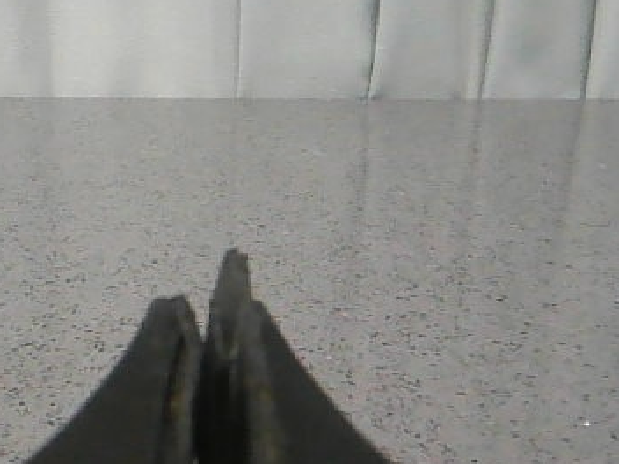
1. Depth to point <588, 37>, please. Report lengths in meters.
I'd estimate 0.802 m.
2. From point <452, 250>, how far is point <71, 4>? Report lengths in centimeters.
About 41.7 cm apart.
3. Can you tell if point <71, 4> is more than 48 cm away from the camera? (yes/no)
yes
